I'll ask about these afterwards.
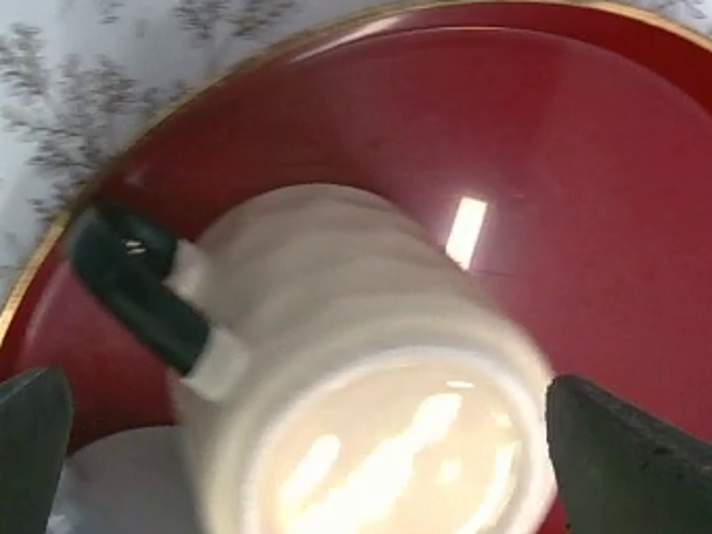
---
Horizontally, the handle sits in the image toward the left.
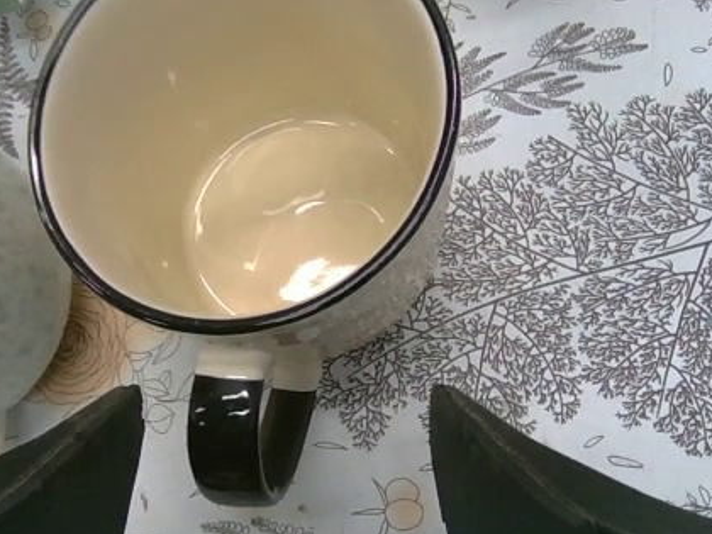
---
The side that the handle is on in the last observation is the left.
